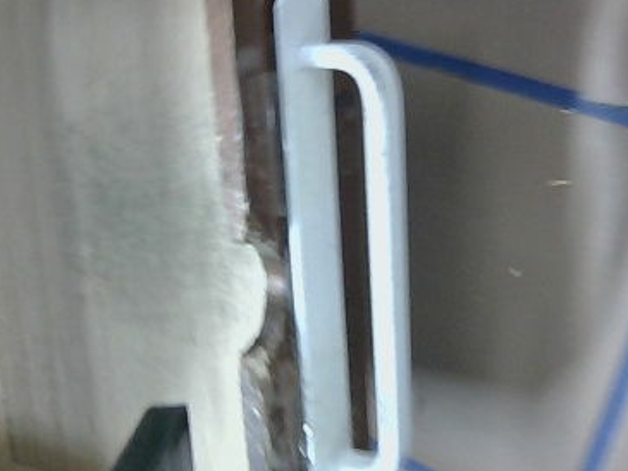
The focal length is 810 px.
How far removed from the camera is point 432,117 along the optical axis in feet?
1.343

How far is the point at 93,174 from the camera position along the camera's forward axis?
0.378 meters

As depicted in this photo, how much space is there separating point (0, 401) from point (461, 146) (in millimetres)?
293

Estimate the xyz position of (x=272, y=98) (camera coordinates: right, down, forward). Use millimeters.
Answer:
(-13, -43, 253)

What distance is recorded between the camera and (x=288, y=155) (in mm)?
259

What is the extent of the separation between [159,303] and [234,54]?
0.557ft

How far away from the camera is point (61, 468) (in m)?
0.461

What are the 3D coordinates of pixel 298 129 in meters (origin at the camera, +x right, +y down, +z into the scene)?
(-0.005, -0.034, 0.260)

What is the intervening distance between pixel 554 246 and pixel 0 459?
1.074 feet

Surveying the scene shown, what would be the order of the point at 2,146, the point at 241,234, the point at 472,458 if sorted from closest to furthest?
the point at 241,234 < the point at 2,146 < the point at 472,458

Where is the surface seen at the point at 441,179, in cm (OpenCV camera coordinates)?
(6.7, -2.9, 41.6)

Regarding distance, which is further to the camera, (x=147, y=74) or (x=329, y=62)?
(x=147, y=74)

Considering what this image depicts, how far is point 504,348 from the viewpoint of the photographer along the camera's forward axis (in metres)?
0.422

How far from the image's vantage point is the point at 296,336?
0.913 ft

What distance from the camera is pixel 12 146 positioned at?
1.319 feet

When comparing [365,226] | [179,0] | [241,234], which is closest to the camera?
[241,234]

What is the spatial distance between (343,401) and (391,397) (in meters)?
0.020

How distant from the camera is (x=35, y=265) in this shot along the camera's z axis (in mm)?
419

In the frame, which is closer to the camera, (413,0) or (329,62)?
(329,62)

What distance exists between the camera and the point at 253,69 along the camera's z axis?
246 mm

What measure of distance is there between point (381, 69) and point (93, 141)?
17.1cm

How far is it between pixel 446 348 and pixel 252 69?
0.246m

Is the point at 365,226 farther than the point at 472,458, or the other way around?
the point at 472,458
